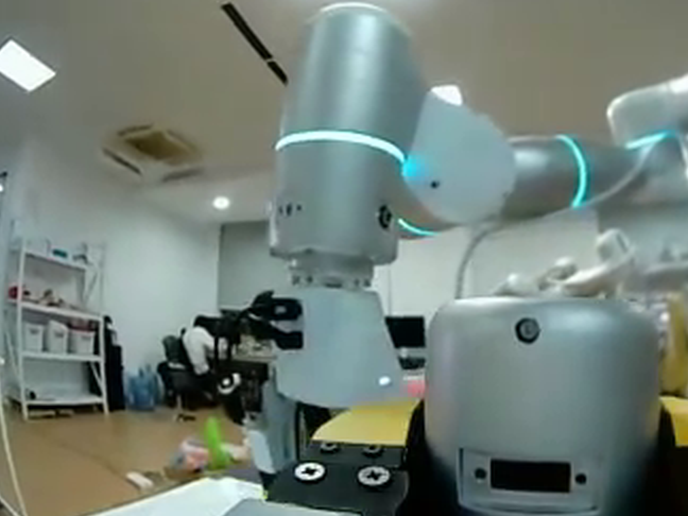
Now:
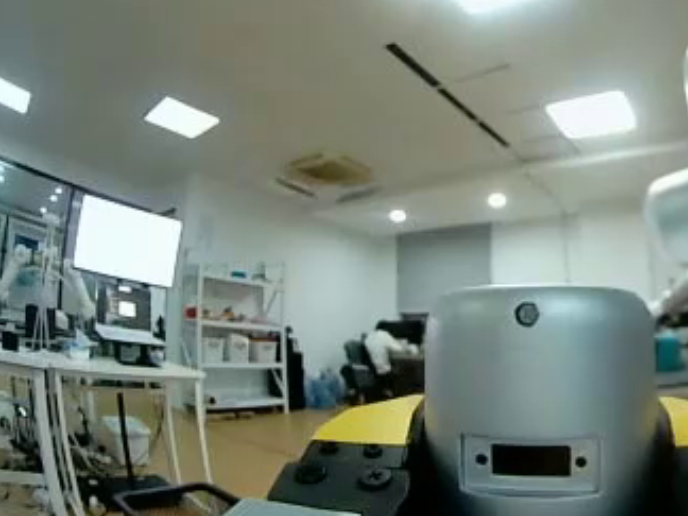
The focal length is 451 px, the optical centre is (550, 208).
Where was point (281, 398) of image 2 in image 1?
[100, 396]
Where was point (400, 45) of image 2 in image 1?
[237, 7]
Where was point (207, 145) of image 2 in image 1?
[41, 101]
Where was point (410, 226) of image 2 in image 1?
[233, 215]
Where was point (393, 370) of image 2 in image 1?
[211, 371]
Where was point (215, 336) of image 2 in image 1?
[35, 321]
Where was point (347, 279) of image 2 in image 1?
[166, 267]
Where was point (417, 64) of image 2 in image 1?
[251, 32]
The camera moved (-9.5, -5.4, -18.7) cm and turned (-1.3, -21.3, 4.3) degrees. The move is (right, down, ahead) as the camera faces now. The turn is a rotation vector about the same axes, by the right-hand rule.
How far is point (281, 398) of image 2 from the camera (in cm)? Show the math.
In image 1: (100, 396)
Lens distortion: too large to triangulate
Depth by eye ≈ 395.6 cm
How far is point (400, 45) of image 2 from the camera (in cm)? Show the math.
In image 1: (237, 7)
Lens distortion: too large to triangulate
Depth by eye ≈ 253.4 cm
